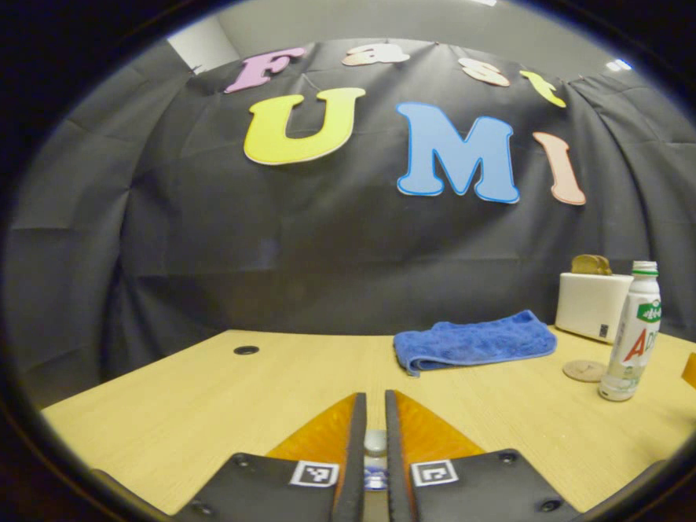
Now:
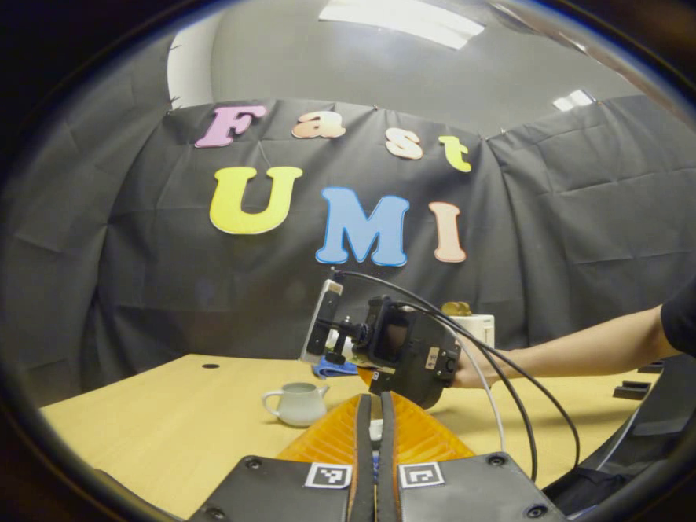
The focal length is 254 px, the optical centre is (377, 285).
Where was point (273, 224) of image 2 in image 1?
[333, 146]
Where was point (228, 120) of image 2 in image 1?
[262, 64]
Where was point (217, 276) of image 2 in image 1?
[257, 223]
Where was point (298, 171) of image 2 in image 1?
[360, 91]
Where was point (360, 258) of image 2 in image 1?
[459, 189]
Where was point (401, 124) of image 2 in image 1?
[473, 57]
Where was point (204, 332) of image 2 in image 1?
[245, 300]
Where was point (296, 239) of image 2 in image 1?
[367, 165]
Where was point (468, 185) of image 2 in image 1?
[568, 122]
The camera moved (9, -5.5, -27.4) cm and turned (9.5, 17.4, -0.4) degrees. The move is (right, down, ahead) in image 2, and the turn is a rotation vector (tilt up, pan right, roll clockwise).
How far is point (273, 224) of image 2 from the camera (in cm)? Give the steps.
Match in image 1: (333, 146)
Lens distortion: too large to triangulate
Estimated depth ~ 83.4 cm
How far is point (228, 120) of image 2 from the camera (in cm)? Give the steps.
Match in image 1: (262, 64)
Lens distortion: too large to triangulate
Estimated depth ~ 81.3 cm
